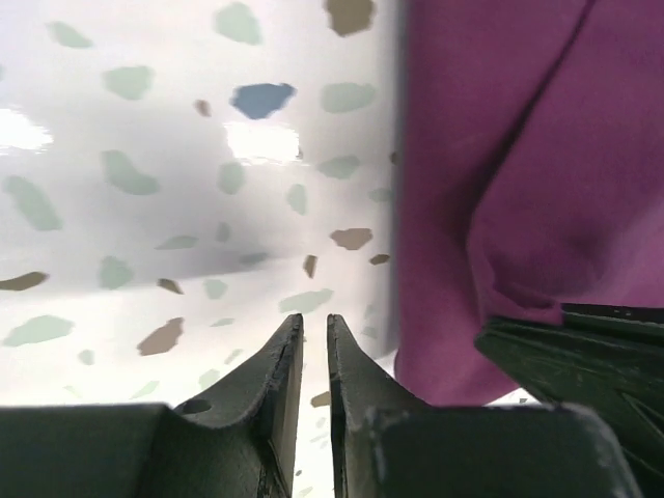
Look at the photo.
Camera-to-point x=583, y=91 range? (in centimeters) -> 14.3
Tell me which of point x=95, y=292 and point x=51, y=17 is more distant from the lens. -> point x=95, y=292
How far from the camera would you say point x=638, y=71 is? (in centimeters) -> 14.7
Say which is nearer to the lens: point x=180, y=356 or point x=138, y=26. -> point x=138, y=26
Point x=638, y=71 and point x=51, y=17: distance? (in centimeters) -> 18.6
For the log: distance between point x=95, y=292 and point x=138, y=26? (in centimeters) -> 8.7
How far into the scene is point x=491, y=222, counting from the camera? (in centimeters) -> 15.6
